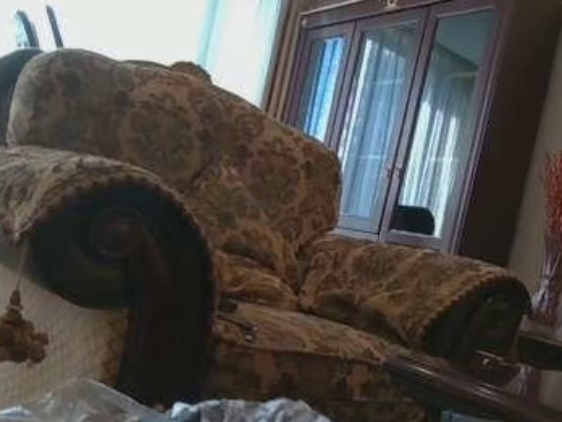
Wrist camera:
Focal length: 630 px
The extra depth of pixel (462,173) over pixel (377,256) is 42.0 inches.
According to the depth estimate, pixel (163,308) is 35.7 inches from the camera.
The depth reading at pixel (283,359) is 39.3 inches.
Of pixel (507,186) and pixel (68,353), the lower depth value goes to pixel (68,353).
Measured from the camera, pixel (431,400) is 24.7 inches away.
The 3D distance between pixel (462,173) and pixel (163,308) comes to 78.6 inches.
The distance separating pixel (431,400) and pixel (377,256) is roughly 38.0 inches.
